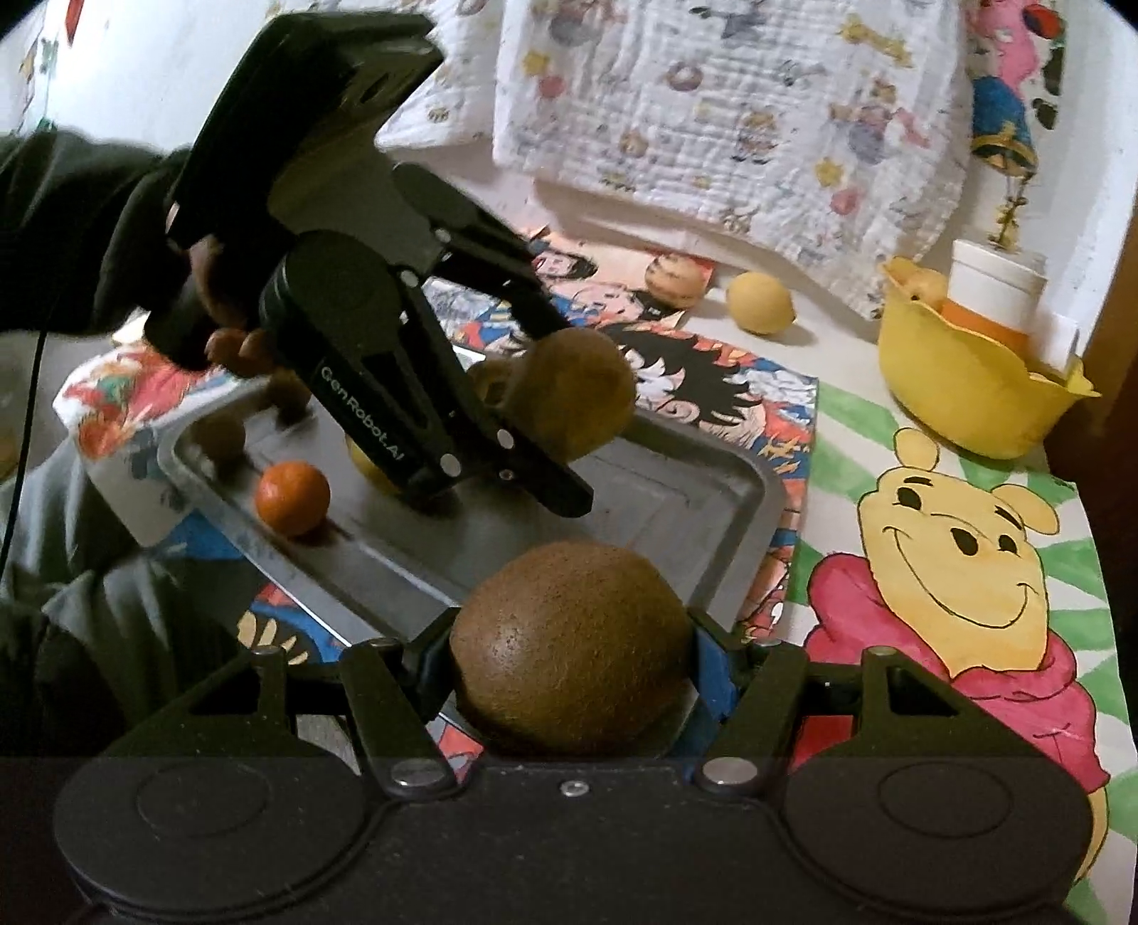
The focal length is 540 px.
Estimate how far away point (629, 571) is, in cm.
12.7
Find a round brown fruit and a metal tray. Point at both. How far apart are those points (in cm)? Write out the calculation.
Round brown fruit: at (570, 647), depth ≈ 11.0 cm
Metal tray: at (685, 499), depth ≈ 26.2 cm
Difference across the image ≈ 6.3 cm
Depth difference = 26.2 − 11.0 = 15.2 cm
Distance = √(difference across the image² + depth difference²) = √(6.3² + 15.2²) = 16.5 cm
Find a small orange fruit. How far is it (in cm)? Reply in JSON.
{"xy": [294, 496], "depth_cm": 20.1}
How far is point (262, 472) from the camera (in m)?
0.250
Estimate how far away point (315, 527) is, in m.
0.221
